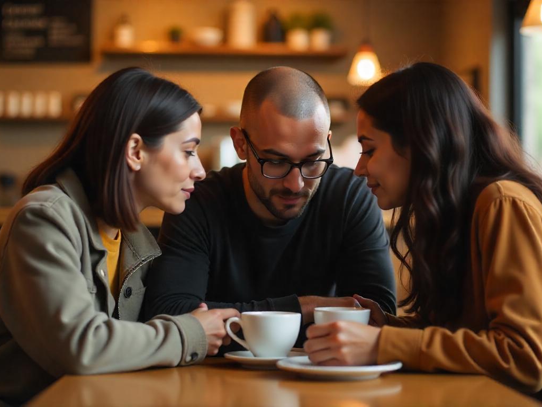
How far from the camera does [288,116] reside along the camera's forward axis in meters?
1.95

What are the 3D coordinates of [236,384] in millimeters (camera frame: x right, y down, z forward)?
(-49, 261, 1115)

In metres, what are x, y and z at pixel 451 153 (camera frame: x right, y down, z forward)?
(0.32, -0.09, 1.38)

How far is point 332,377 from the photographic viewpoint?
113 centimetres

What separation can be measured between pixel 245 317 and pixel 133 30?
516 cm

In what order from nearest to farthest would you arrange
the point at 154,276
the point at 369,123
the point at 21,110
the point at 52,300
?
1. the point at 52,300
2. the point at 369,123
3. the point at 154,276
4. the point at 21,110

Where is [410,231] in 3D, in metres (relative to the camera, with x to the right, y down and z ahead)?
(0.27, 0.06, 1.52)

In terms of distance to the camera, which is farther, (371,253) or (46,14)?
(46,14)

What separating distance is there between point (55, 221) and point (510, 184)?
0.78 m

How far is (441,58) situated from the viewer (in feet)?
20.4

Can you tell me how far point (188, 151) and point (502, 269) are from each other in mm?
701

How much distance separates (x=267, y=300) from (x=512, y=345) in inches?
29.4

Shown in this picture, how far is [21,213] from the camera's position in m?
1.32

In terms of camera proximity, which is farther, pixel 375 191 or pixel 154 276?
pixel 154 276

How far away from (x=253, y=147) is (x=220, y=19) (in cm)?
439

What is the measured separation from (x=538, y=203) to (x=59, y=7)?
5496mm

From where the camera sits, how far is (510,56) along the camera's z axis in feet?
16.8

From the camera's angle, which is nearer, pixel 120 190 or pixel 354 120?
pixel 120 190

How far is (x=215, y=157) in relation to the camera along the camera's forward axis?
17.7 feet

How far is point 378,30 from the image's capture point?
20.4ft

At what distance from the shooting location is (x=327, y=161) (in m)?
1.93

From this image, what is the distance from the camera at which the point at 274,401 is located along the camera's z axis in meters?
0.99

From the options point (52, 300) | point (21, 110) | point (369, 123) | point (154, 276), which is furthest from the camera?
point (21, 110)
